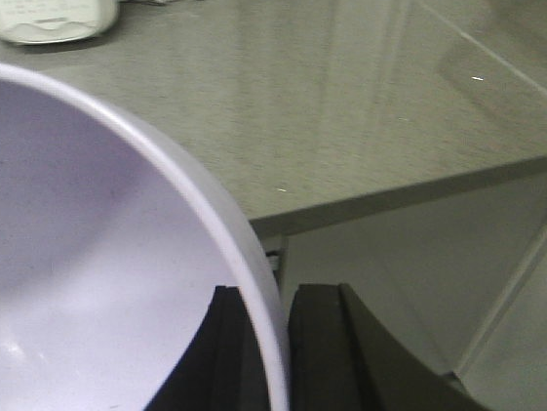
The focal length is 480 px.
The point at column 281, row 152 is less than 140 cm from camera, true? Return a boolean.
true
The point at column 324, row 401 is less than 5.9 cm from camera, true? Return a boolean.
false
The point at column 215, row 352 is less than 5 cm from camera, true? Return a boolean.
false
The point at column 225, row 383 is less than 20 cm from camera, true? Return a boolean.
true
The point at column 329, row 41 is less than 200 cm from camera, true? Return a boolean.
true
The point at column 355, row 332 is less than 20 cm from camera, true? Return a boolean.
true
